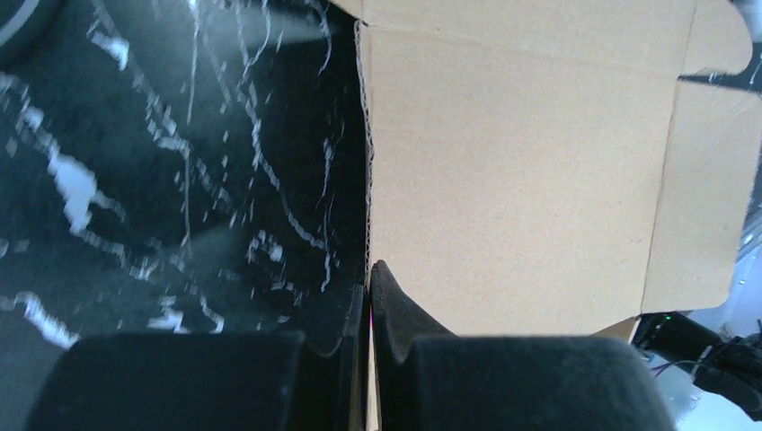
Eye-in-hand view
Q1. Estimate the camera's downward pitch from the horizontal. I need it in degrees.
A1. 51

